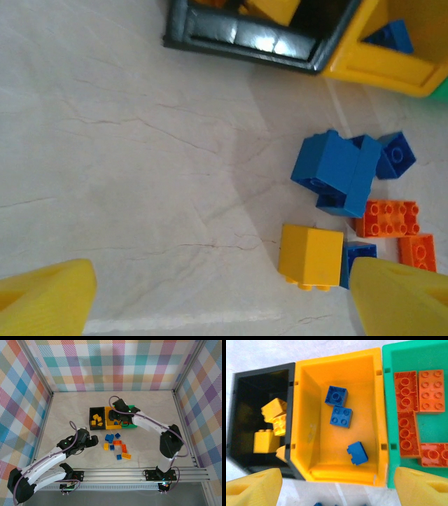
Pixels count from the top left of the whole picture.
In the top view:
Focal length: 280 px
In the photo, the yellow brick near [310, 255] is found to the right of the gripper.
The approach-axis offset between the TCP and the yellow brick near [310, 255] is 7 centimeters.
